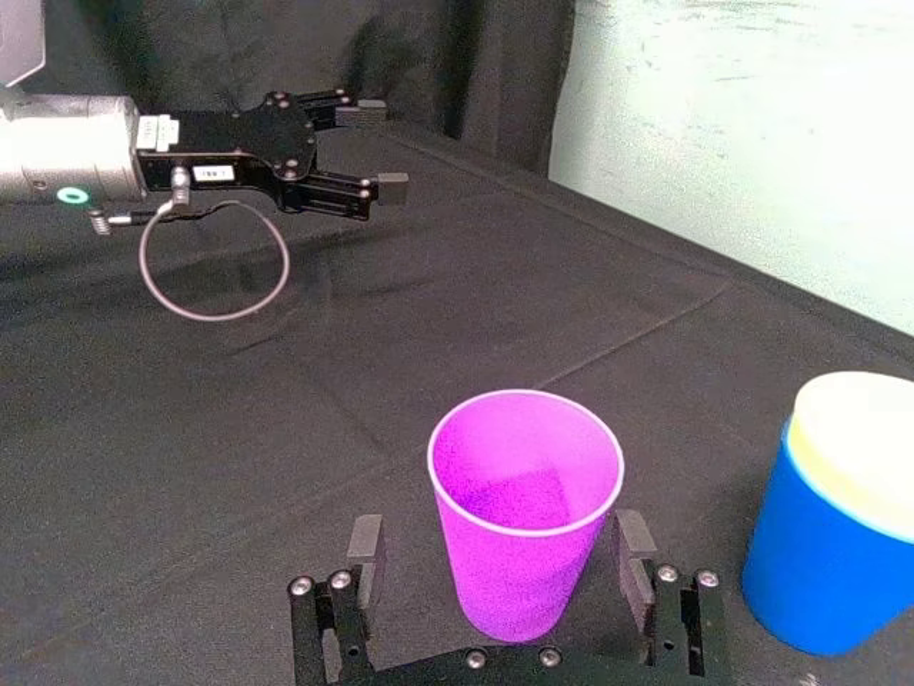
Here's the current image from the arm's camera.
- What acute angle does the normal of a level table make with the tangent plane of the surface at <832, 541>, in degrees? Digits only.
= 6
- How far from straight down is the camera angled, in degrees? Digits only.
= 54
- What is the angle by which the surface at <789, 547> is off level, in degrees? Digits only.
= 83
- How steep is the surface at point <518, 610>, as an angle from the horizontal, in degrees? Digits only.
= 82
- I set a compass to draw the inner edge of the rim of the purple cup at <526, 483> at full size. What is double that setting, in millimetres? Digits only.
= 60
